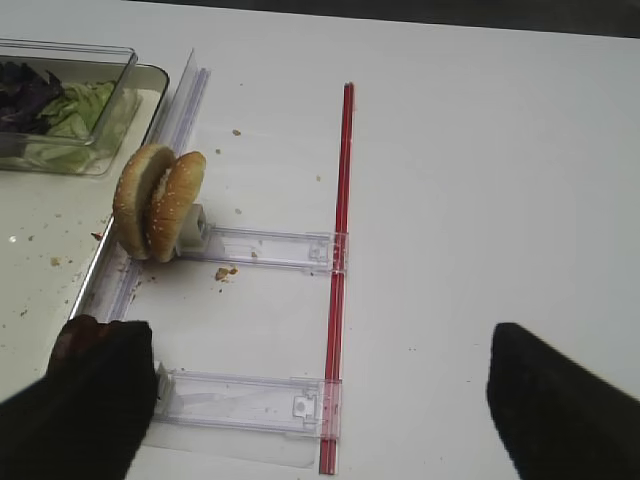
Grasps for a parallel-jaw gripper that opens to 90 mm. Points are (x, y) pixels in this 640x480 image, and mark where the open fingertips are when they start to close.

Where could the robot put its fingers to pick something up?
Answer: [[110, 188], [217, 219]]

